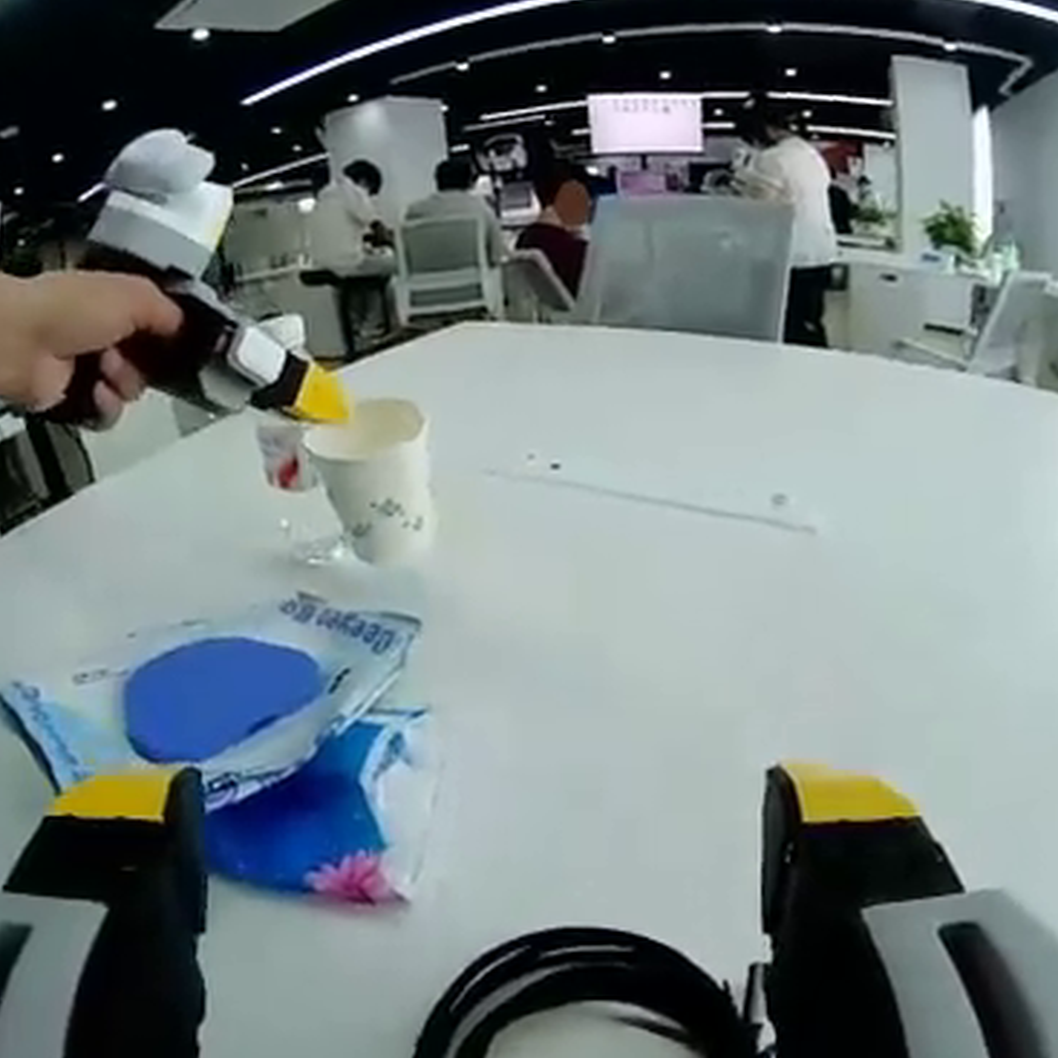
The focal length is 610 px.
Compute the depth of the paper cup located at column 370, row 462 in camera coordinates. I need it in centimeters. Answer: 32.9 centimeters
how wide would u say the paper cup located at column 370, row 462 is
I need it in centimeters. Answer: 6.0 centimeters
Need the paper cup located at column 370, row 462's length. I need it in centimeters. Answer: 9.4 centimeters
